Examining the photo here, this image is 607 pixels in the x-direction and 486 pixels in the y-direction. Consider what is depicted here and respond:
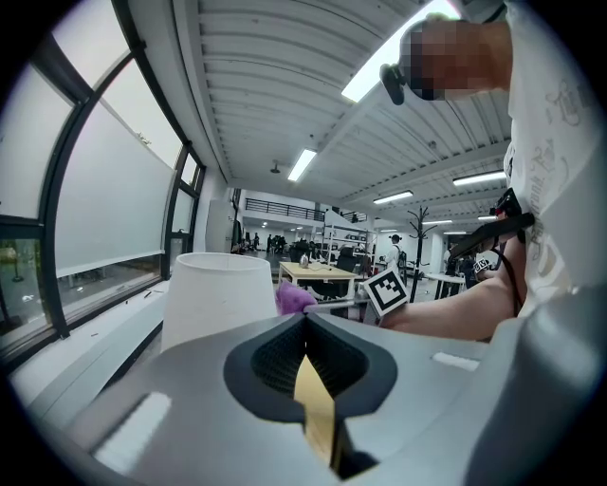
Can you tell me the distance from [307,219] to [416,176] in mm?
3443

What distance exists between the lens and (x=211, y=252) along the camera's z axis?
2.62m

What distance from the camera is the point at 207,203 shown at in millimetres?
2588

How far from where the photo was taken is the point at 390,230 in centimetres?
459.3

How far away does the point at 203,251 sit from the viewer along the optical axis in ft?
8.42

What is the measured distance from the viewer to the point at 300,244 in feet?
8.91

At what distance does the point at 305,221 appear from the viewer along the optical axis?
4.91 meters

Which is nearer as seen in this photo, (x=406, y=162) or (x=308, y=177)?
(x=406, y=162)

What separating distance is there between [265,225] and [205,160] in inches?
119.67

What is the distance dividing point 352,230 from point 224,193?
392.8 cm

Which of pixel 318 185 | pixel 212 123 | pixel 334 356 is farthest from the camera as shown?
pixel 318 185

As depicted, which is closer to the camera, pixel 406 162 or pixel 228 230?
pixel 406 162

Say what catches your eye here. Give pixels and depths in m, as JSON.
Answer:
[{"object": "lamp shade", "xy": [216, 294], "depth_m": 0.142}, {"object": "cloth", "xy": [294, 297], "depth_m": 0.281}]

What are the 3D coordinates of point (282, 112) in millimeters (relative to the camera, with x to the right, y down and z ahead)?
(-279, -1784, 1550)

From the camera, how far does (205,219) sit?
8.466ft

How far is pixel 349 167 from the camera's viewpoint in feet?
9.16

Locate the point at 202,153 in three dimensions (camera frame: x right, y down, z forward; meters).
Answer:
(-1.833, -1.642, 2.058)

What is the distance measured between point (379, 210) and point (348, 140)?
3.19 metres
